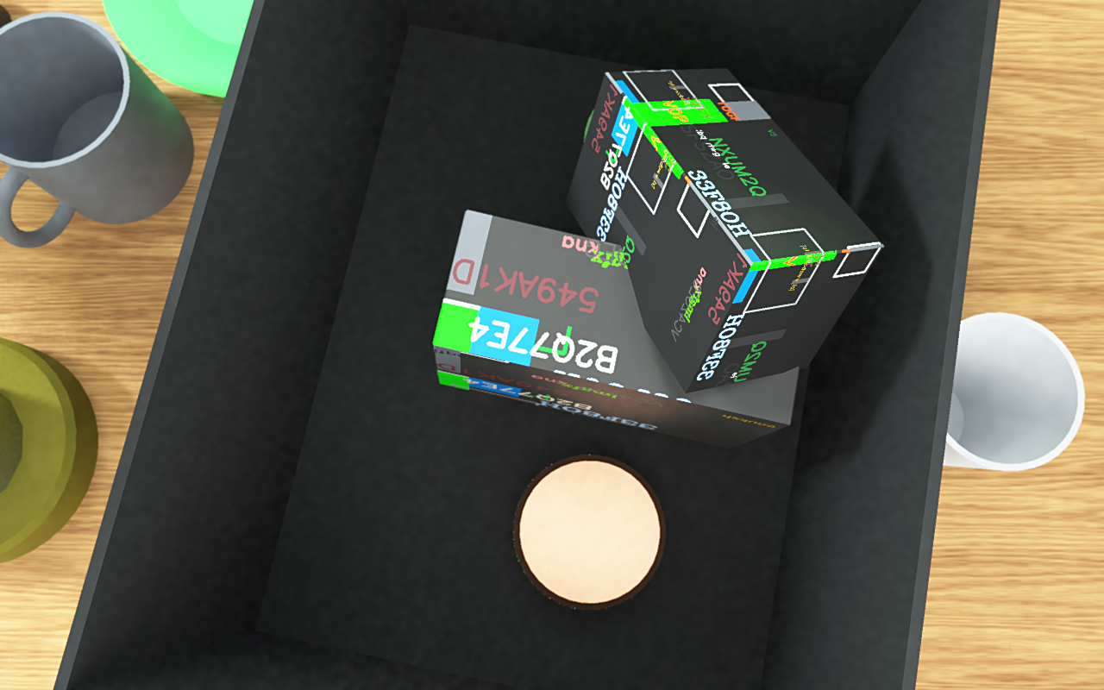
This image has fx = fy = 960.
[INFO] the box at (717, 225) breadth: 9.2 centimetres.
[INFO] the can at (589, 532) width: 8.4 centimetres.
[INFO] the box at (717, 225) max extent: 14.8 centimetres.
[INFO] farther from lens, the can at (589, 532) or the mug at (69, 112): The mug.
